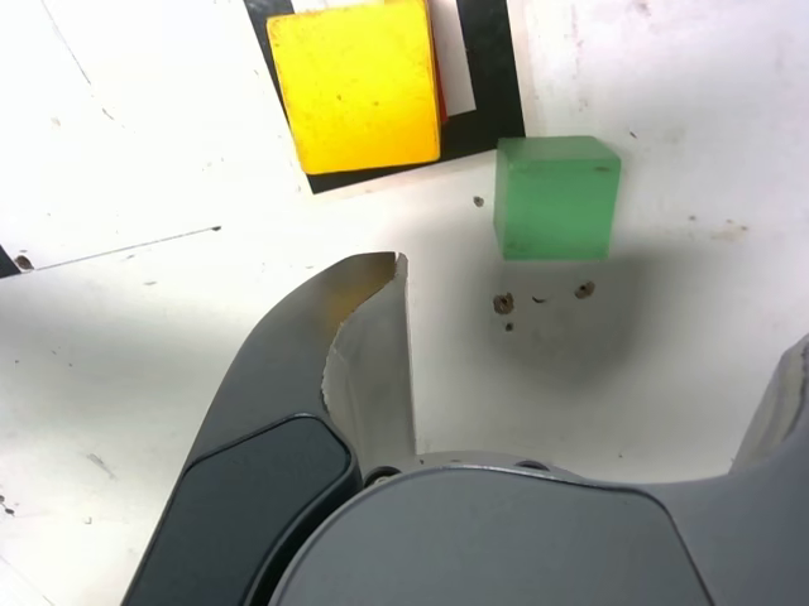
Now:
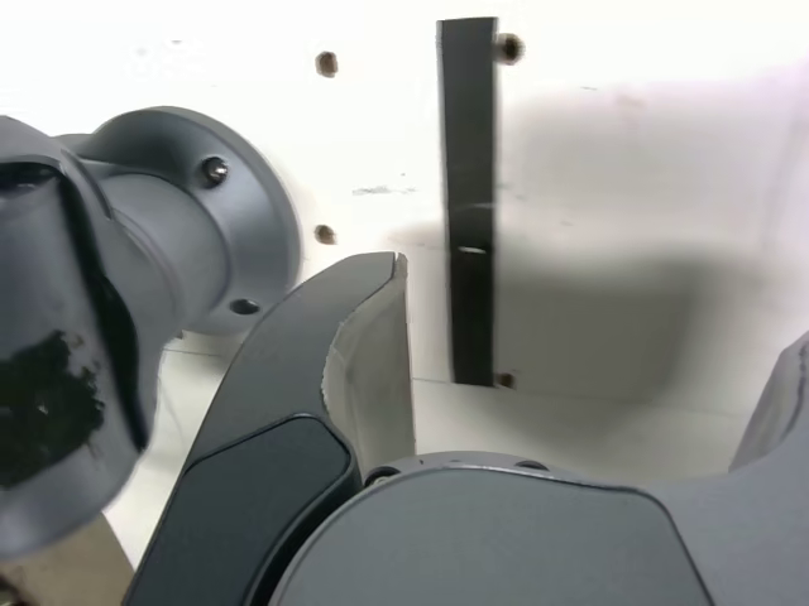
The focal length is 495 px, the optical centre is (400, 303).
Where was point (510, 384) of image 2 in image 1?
[29, 265]
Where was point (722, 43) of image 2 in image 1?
out of view
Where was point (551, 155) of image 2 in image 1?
out of view
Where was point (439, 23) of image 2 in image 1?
out of view
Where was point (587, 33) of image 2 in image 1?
out of view
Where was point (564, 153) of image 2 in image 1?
out of view
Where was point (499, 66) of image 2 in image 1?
out of view
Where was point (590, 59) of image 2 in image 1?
out of view
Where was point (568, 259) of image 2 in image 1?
out of view
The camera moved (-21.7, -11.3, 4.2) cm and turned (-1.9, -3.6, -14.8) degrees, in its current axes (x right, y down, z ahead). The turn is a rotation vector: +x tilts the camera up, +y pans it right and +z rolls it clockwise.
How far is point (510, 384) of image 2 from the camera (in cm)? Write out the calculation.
In image 1: (29, 265)
Lens distortion: small
Corrected for the turn = (29, 265) rotated by (1.9, 3.6, 14.8) degrees = (96, 164)
Parallax in x = 96 - 510 = -414 px
Pixels from centre = 96 - 400 = -304 px
Depth = (focal length × move right - pixels from centre × move ahead) / parallax = (495 × (-21.7) - (-304) × 4.2) / (-414) = (-10741.5 - (-1276.8)) / (-414) = -9464.7 / (-414) = 22.9 cm
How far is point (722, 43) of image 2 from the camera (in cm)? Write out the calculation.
In image 1: out of view, so can't triangulate
Estimated depth ≈ 14.5 cm
